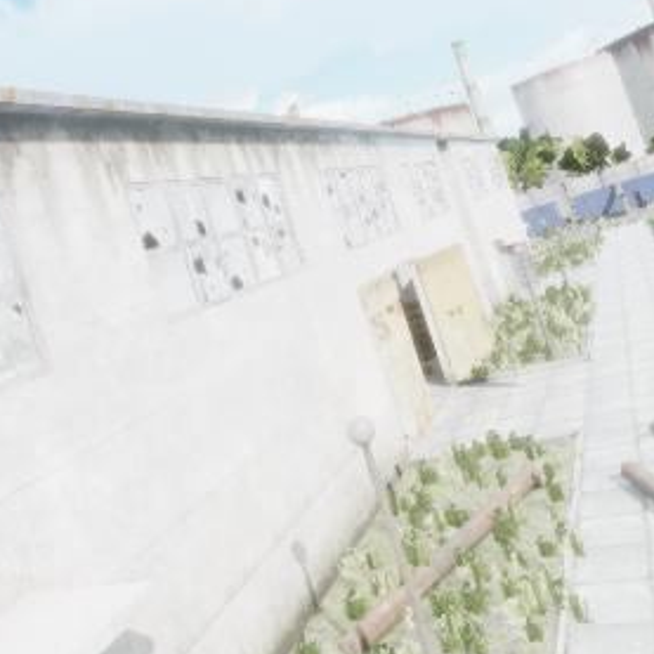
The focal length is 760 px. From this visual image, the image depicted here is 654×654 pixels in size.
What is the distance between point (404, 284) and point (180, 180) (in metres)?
21.8

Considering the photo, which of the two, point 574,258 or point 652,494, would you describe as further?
point 574,258

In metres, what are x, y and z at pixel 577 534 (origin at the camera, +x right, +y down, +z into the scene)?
(3.53, 2.86, 12.21)

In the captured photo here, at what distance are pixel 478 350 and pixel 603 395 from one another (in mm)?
6051

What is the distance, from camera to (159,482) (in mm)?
9717

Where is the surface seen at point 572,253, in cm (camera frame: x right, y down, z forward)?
(1389, -460, 4540)

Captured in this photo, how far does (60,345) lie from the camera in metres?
8.52

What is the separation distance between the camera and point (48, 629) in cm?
654

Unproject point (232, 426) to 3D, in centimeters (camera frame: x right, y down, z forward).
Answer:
(-147, 139, 1161)

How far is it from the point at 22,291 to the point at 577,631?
25.5 feet

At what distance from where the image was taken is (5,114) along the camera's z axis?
8357mm

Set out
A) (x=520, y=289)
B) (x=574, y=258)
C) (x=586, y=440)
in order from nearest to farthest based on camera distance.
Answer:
1. (x=586, y=440)
2. (x=520, y=289)
3. (x=574, y=258)

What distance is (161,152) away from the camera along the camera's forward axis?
1141 centimetres

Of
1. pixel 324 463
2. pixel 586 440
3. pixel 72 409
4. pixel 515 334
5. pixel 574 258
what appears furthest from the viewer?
pixel 574 258

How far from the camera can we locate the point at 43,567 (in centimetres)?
776

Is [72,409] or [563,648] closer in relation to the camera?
[72,409]

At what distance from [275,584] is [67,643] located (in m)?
5.83

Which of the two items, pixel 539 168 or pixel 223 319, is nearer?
pixel 223 319

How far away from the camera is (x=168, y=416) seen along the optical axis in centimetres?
1018

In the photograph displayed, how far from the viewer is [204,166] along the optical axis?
12579 mm

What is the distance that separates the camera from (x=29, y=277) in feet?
27.1

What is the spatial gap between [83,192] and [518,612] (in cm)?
777

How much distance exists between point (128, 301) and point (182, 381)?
1.46 meters
